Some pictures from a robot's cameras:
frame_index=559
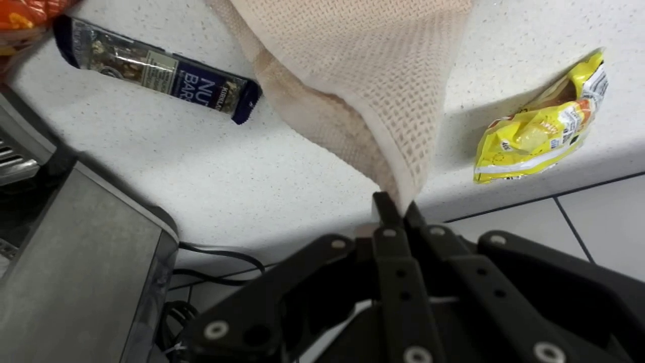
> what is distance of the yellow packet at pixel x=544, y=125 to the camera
approximately 12.7 inches
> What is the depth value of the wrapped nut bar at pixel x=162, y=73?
approximately 12.0 inches
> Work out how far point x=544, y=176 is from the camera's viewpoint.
approximately 19.4 inches
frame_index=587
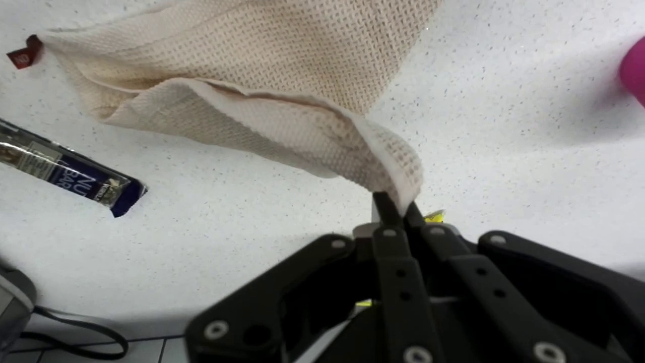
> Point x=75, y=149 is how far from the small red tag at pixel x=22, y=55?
approximately 3.6 inches
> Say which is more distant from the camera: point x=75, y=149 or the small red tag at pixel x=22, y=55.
point x=75, y=149
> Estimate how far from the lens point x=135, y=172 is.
approximately 13.9 inches
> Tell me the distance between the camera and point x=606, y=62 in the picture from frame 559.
approximately 14.0 inches
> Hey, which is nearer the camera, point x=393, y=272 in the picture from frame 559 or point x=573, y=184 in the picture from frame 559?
point x=393, y=272 in the picture from frame 559
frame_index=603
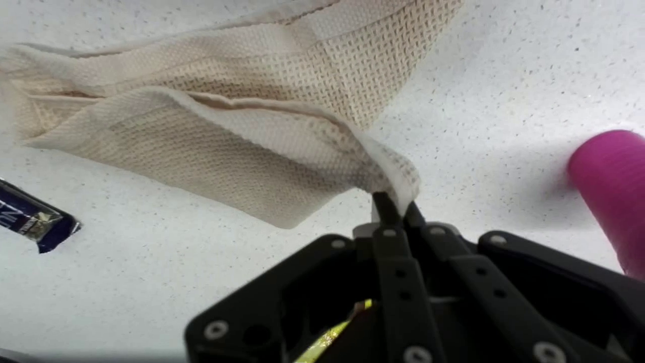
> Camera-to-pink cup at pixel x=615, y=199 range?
approximately 10.1 inches
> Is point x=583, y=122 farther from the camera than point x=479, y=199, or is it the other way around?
point x=479, y=199
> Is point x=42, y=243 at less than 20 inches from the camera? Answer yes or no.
yes
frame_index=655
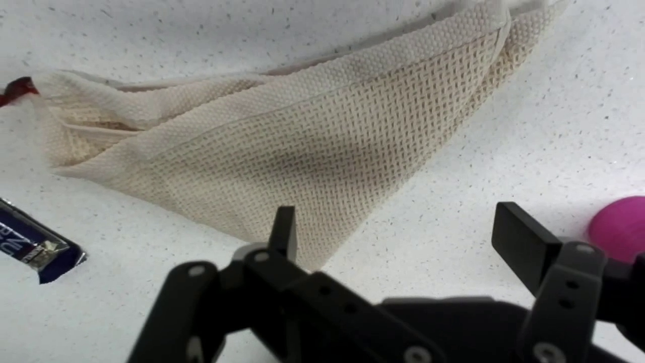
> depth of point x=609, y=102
approximately 9.7 inches
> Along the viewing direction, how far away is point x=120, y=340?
approximately 16.0 inches
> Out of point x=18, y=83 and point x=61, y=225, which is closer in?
point x=18, y=83
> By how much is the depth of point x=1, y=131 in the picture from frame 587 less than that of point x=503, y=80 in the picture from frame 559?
2.3 inches
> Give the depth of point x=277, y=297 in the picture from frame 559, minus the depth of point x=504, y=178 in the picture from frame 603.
-8.8 inches
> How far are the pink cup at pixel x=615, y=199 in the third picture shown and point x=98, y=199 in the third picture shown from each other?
approximately 16.1 inches
